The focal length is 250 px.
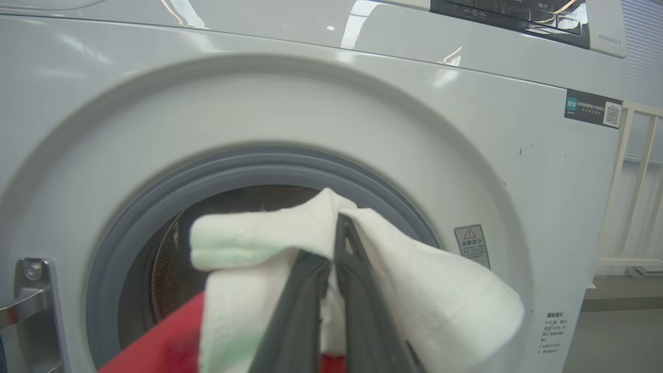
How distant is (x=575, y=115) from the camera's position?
201 millimetres

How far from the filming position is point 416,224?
20.6 cm

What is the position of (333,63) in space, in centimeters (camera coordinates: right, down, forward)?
(0.2, -7.9, 17.0)

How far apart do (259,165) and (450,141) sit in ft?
0.48

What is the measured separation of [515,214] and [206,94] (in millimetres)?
254

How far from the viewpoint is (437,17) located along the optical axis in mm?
178

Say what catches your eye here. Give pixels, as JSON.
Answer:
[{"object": "clothes", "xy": [425, 289]}]

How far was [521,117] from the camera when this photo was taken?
0.19 meters

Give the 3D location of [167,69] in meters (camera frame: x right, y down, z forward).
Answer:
(-0.103, -0.071, 0.158)

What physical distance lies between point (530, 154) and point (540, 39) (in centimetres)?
9.0

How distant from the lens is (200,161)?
0.18 metres

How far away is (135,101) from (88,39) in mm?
44

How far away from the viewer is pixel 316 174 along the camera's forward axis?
187 mm

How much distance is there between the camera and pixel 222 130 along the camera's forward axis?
17.7 cm

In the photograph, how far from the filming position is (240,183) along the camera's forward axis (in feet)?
0.59
